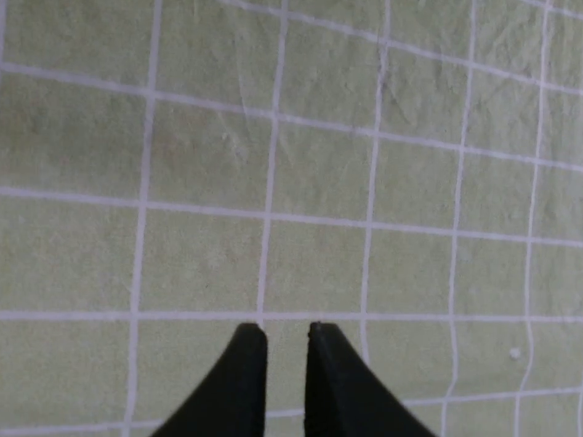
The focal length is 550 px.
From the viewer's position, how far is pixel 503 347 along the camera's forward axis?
26.9 cm

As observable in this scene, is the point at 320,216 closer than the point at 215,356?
No

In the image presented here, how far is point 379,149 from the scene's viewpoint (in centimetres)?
23.6

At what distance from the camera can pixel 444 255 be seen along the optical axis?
253 mm

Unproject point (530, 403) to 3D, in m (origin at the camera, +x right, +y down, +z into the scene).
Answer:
(0.118, 0.091, 0.277)

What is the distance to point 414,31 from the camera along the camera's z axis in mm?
243

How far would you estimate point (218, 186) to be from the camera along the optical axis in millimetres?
204

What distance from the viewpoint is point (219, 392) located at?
85 mm

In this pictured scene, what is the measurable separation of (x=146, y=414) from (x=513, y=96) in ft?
0.709

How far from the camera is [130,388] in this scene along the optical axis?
7.41 inches

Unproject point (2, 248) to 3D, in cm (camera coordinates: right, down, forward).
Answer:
(-9.0, 0.9, 17.2)

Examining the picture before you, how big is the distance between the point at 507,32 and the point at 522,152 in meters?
0.057

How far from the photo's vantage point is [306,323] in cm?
22.1

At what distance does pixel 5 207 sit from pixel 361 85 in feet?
0.464

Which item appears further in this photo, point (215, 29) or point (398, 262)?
point (398, 262)

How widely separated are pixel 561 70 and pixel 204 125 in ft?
0.630

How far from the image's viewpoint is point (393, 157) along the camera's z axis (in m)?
0.239

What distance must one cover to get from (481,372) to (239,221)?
14.1 centimetres

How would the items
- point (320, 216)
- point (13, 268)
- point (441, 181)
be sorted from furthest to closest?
point (441, 181) > point (320, 216) > point (13, 268)

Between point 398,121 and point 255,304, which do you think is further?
point 398,121

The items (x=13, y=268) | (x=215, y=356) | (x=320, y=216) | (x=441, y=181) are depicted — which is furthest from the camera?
(x=441, y=181)

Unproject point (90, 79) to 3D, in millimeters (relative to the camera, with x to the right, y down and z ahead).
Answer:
(-66, -46, 183)

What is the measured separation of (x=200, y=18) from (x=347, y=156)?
0.256 ft
